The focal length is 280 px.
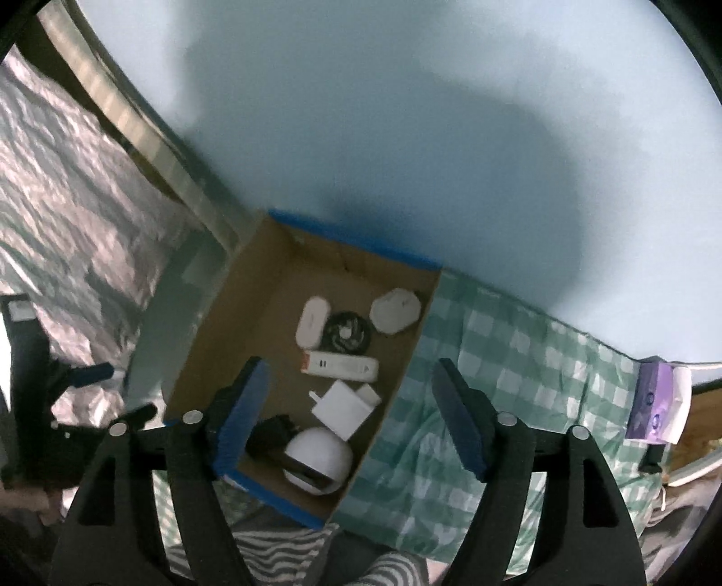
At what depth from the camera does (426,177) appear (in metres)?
0.26

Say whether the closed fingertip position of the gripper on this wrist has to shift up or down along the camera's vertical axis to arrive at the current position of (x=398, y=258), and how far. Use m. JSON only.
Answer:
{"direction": "up", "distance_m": 0.077}

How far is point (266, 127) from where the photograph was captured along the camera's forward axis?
29.8 centimetres

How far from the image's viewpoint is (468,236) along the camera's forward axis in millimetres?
308

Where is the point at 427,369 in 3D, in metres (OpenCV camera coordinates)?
(0.099, 0.100, 0.350)

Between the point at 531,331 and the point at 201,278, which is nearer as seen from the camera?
the point at 531,331

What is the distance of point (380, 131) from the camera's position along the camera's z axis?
0.23 meters

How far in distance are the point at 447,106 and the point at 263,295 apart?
33.9cm

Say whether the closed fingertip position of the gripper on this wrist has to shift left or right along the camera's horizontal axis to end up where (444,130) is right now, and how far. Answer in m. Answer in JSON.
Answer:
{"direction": "right", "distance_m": 0.075}

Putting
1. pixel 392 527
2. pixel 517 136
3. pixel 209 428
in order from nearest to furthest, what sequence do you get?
1. pixel 209 428
2. pixel 517 136
3. pixel 392 527

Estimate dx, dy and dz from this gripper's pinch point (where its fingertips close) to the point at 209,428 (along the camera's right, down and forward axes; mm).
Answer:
(-45, 5, -59)

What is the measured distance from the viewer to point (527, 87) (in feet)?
0.38

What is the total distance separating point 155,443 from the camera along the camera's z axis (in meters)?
0.06

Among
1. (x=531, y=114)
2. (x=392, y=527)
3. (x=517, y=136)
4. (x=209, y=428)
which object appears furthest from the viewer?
(x=392, y=527)

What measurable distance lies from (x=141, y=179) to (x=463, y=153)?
544 millimetres

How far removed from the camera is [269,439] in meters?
0.31

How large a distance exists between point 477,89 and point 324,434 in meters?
0.34

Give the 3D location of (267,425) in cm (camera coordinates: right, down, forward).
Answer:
(-11.0, 17.1, 32.0)

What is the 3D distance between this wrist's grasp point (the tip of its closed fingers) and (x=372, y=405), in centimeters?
16.9

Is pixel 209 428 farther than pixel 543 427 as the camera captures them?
No

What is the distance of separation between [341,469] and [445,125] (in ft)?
1.11

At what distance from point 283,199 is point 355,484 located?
1.504 ft

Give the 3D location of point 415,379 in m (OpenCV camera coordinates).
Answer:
(0.083, 0.112, 0.347)

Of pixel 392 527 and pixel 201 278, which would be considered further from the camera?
pixel 201 278

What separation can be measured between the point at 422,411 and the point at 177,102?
59.5cm

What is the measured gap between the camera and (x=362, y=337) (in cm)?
36.2

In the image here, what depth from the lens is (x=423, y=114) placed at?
0.620 ft
